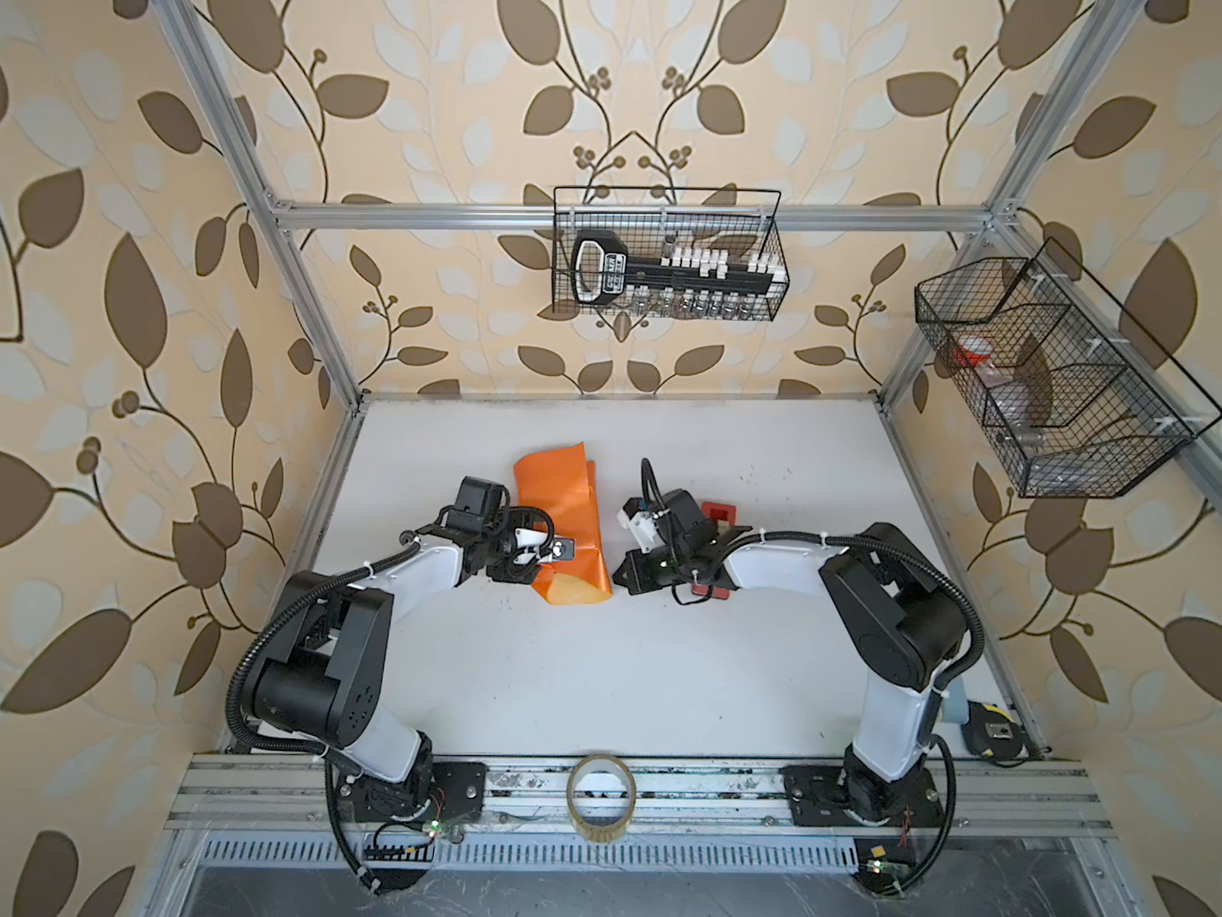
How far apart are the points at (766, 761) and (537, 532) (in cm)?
45.2
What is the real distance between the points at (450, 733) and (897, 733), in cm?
60.0
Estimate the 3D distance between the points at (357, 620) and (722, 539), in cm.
46.8
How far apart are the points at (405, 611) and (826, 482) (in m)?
0.829
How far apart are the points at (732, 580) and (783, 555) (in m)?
0.108
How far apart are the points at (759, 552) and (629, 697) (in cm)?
33.0
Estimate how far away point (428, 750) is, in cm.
70.0
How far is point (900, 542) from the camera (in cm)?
54.5
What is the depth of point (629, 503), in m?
0.902
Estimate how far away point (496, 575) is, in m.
0.854
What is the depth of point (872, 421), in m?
1.191
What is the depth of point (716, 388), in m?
1.245
